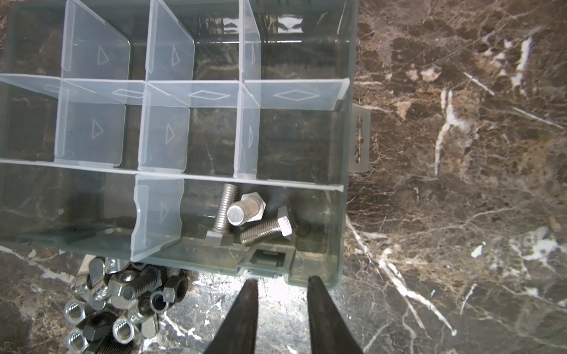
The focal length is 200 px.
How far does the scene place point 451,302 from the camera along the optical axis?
0.170 meters

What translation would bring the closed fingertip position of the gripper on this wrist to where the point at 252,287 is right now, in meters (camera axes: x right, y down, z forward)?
(-0.012, -0.006, -0.009)

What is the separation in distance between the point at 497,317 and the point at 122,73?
40.1cm

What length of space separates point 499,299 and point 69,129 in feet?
1.229

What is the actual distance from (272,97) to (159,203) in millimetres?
124

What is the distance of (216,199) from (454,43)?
0.825ft

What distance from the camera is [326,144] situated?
18.4 centimetres

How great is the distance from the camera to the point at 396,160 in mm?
178

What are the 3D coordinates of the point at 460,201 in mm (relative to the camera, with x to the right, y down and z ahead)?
(151, 20, 170)

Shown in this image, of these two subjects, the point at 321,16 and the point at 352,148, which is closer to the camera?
the point at 352,148

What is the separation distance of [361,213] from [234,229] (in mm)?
118

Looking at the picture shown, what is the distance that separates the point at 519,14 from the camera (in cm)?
16.8

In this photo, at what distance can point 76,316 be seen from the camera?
20.8 centimetres

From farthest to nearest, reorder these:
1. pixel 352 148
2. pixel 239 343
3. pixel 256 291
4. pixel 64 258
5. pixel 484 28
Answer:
1. pixel 64 258
2. pixel 484 28
3. pixel 352 148
4. pixel 256 291
5. pixel 239 343

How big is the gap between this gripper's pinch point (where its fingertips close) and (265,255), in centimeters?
7.4

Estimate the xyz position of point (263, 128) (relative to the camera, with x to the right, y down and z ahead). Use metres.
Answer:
(-0.018, -0.042, 0.192)

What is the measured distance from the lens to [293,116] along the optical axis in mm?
188

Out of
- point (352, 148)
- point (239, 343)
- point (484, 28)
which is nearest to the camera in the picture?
point (239, 343)

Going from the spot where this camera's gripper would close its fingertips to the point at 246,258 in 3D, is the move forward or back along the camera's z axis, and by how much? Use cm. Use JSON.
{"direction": "forward", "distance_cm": 6.2}

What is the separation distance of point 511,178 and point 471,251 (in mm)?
66

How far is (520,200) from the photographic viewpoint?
0.541 feet

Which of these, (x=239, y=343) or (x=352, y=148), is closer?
(x=239, y=343)

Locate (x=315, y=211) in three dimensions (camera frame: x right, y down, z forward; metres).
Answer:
(0.030, 0.031, 0.184)

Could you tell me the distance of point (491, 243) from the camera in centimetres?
16.7

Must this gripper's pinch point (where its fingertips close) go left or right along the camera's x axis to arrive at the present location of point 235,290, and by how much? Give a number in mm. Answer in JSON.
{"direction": "left", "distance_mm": 45}

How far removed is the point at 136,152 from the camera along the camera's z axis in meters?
0.209

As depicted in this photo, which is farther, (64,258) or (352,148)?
(64,258)
